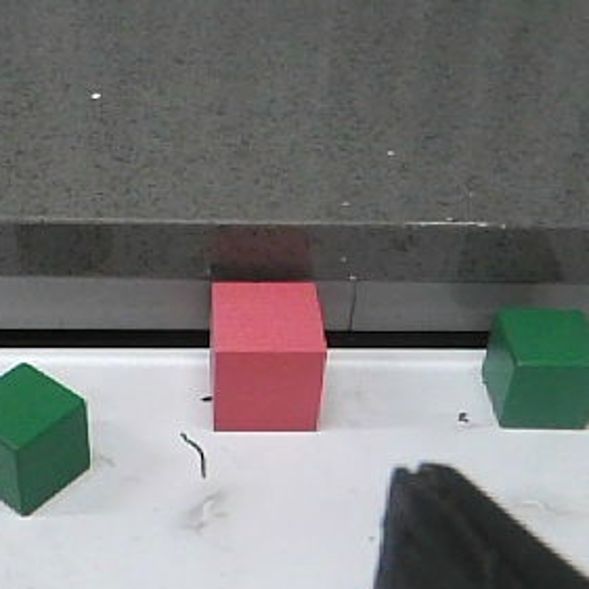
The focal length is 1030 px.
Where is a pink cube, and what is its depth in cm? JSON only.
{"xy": [267, 336], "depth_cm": 54.5}
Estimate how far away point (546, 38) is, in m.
0.769
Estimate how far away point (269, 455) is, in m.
0.560
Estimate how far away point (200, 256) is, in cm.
58.6
